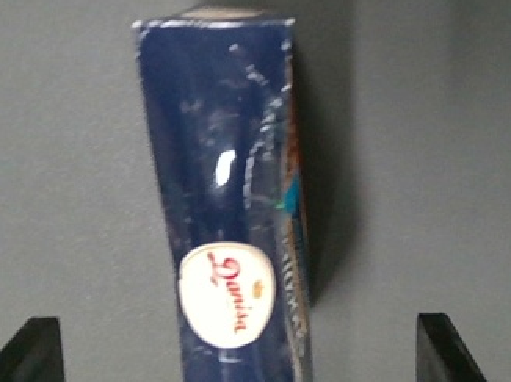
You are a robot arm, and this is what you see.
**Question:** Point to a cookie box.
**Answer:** <237, 254>

